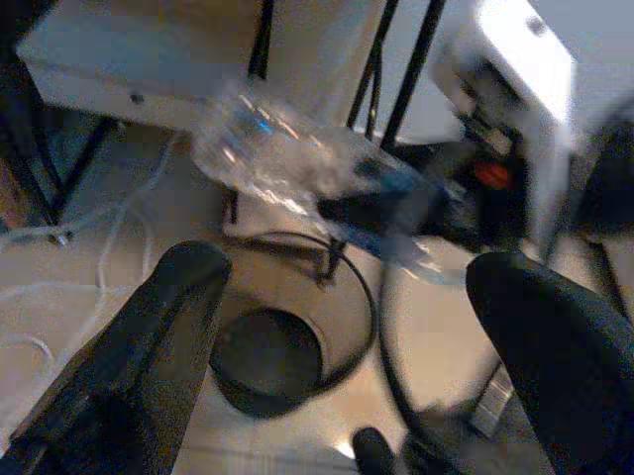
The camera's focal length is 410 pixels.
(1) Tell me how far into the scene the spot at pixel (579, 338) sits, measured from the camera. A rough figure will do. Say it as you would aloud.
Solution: Sixty-seven millimetres
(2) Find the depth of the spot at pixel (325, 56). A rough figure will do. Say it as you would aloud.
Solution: Eight hundred ten millimetres
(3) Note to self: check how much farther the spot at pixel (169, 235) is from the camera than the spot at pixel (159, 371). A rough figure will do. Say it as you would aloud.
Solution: Seven hundred forty-three millimetres
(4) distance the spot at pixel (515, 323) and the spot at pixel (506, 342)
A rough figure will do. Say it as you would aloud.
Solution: Six millimetres
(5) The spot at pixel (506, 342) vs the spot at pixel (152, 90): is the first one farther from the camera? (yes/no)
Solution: No
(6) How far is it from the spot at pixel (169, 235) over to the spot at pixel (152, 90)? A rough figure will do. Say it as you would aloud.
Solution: Three hundred nineteen millimetres
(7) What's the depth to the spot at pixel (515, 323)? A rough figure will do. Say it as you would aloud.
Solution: Eighty-four millimetres
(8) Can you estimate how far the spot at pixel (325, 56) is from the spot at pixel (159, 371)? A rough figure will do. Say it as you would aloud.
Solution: Eight hundred thirty-nine millimetres
